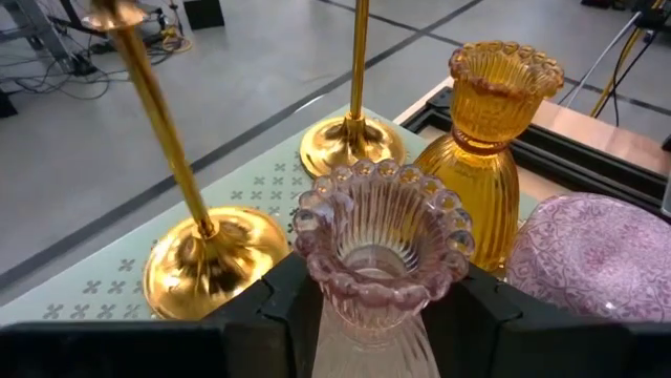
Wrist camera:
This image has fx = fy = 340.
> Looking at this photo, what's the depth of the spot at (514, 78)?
approximately 12.3 cm
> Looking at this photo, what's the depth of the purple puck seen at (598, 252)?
approximately 12.2 cm
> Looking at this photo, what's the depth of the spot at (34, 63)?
approximately 233.6 cm
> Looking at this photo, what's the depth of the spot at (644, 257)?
approximately 12.0 cm
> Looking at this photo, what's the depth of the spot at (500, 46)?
approximately 13.0 cm
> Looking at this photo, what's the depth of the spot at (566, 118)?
approximately 51.5 cm
